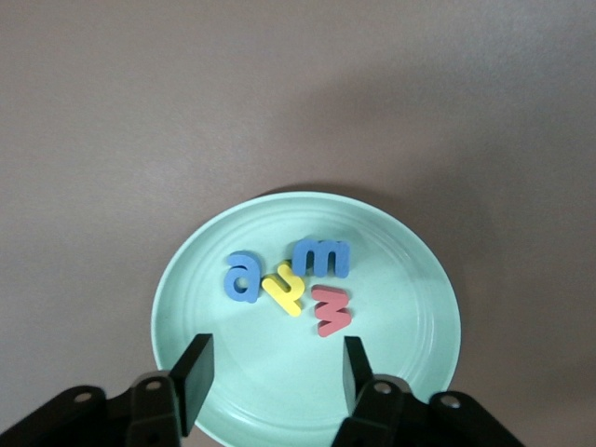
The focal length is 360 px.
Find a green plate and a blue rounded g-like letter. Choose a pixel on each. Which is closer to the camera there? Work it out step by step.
Green plate: pixel (276, 395), depth ≈ 26.7 cm
Blue rounded g-like letter: pixel (245, 264), depth ≈ 23.7 cm
Depths: 23.7 < 26.7
Closer to the camera: blue rounded g-like letter
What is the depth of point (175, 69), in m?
0.220
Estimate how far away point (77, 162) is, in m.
0.236
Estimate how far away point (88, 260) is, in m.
0.252
